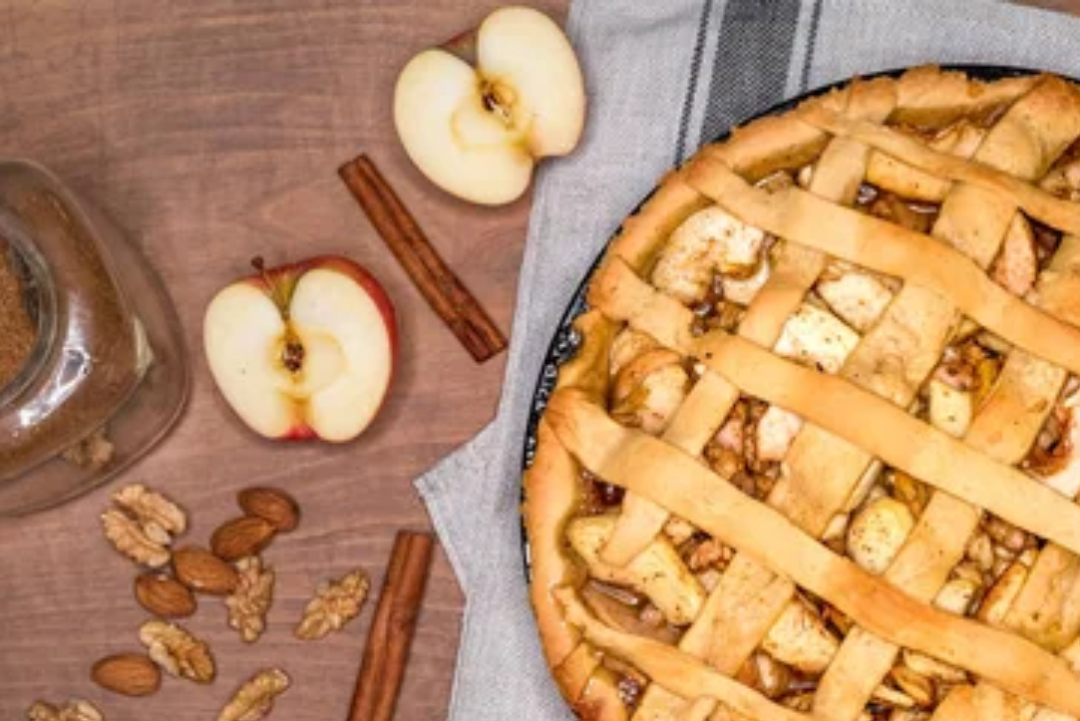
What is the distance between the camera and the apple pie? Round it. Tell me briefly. Depth: 0.81 m.
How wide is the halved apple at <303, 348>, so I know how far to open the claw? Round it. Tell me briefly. About 0.07 m.
